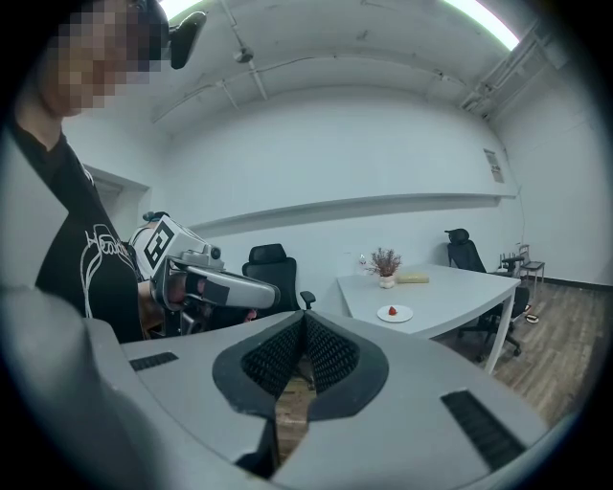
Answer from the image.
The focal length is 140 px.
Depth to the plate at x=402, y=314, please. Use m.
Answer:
0.51 metres.
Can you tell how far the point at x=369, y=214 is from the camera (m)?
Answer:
1.39 metres.
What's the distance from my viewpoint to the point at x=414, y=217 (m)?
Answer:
1.35 metres.
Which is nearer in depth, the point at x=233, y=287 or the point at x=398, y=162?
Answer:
The point at x=233, y=287.
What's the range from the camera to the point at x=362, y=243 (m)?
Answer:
1.39 metres.
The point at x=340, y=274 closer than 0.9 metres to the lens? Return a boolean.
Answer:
False
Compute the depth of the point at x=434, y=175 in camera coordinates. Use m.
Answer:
1.19 metres.
